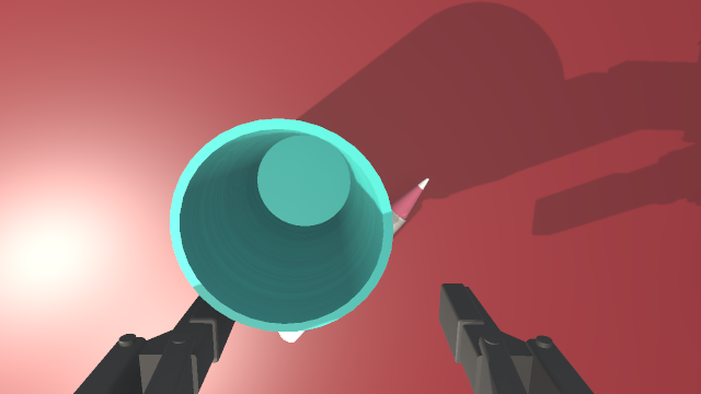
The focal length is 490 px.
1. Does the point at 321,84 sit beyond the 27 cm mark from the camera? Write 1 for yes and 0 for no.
0
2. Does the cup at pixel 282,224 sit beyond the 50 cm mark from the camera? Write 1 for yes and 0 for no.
0
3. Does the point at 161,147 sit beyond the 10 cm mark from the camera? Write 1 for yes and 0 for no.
1
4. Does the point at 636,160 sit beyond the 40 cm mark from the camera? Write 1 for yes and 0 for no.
0
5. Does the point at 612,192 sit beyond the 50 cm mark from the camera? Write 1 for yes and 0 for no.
0
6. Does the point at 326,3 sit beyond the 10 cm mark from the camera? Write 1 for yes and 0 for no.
1
